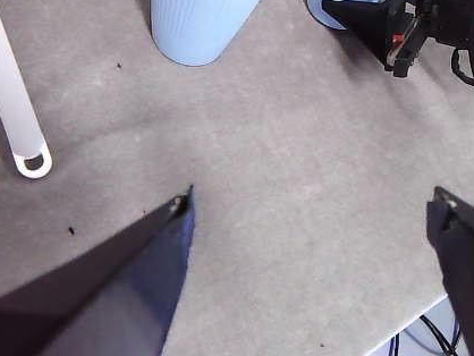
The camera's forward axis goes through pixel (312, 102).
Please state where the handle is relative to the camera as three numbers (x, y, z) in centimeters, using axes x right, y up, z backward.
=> [-17.1, -2.5, -31.2]
